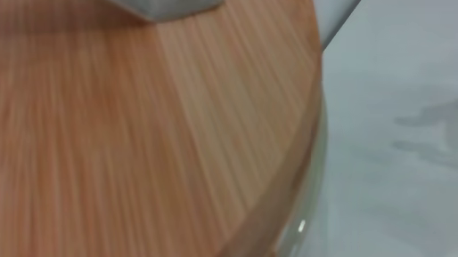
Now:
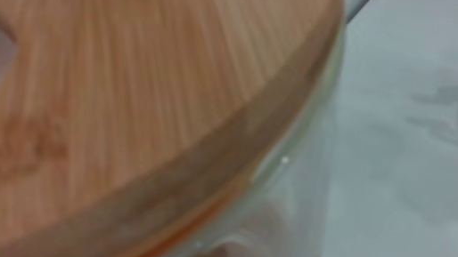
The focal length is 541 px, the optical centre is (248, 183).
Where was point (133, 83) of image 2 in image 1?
[106, 226]
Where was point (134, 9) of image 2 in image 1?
[104, 132]
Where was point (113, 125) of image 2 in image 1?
out of view
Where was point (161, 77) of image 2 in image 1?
[136, 217]
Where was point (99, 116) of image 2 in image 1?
out of view
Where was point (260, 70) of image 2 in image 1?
[241, 200]
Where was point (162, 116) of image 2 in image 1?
out of view
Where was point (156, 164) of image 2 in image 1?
out of view
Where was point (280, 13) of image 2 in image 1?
[258, 127]
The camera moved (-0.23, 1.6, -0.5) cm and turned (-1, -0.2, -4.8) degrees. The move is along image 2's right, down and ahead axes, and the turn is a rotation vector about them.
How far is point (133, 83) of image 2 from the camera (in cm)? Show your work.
Match in image 1: (106, 226)
Lens distortion: small
Without the rotation = (106, 226) rotated by (1, 0.2, 4.8) degrees = (105, 205)
Parallax in y = 205 - 83 = 122 px
Pixels from centre = 205 - 183 = 22 px
Depth = (focal length * move down - pixels from centre * move ahead) / parallax = (541 * 1.6 - 22 * (-0.5)) / 122 = (865.6 - (-11)) / 122 = 876.6 / 122 = 7.2 cm
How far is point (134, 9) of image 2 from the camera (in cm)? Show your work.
Match in image 1: (104, 132)
Lens distortion: small
Without the rotation = (104, 132) rotated by (1, 0.2, 4.8) degrees = (111, 111)
Parallax in y = 111 - 9 = 102 px
Pixels from centre = 111 - 183 = -72 px
Depth = (focal length * move down - pixels from centre * move ahead) / parallax = (541 * 1.6 - (-72) * (-0.5)) / 102 = (865.6 - 36) / 102 = 829.6 / 102 = 8.1 cm
